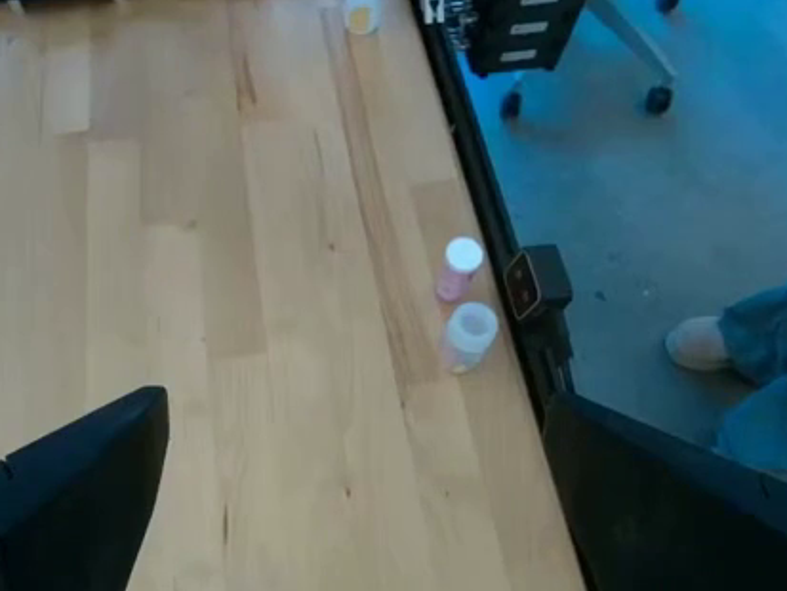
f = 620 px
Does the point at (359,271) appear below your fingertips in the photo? No.
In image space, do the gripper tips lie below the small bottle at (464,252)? Yes.
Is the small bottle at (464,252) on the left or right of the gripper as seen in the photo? Hmm, right.
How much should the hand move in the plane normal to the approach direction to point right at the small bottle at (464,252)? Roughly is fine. Move 0.10 m right and 0.05 m down.
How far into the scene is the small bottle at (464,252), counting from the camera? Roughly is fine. Depth: 0.44 m.
